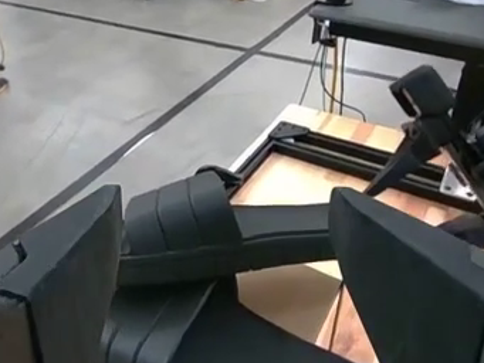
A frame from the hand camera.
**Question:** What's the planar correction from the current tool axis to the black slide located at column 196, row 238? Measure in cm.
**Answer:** Left 0.3 centimetres, down 15.0 centimetres.

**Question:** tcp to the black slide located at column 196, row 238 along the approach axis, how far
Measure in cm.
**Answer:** 20.8 centimetres.

